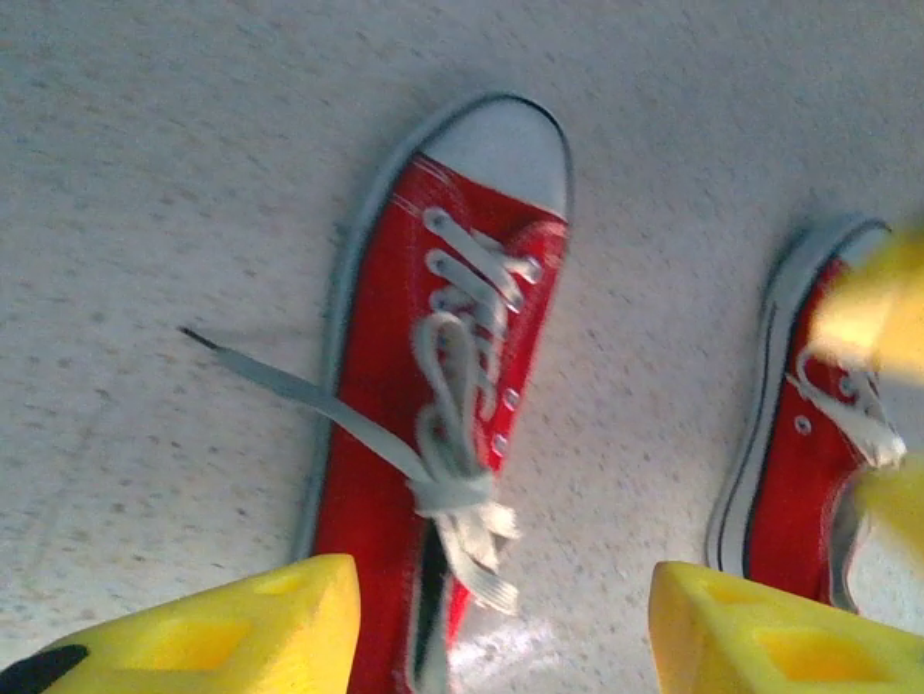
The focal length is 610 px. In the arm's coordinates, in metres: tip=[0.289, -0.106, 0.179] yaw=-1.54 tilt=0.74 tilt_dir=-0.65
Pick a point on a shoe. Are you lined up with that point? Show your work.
Shoe: at (785, 530)
Spot straight below the gripper: (294, 485)
Error right in the picture ≈ 0.241 m
Error up in the picture ≈ -0.032 m
Picture right, in the arm's axes = (cos(yaw), sin(yaw)) = (cos(-1.54), sin(-1.54)) = (0.031, -1.000)
Picture up, in the arm's axes = (-sin(yaw), cos(yaw)) = (1.000, 0.031)
Move = error right * picture right + error up * picture up = 0.241 * (0.031, -1.000) + (-0.032) * (1.000, 0.031) = (-0.025, -0.242) m
New position = tip + move = (0.289, -0.106) + (-0.025, -0.242) = (0.264, -0.348) m
Length of the move = sqrt((-0.025)^2 + (-0.242)^2) = 0.243 m
Lined up (within 0.02 m)? 0.243 >= 0.02, so no
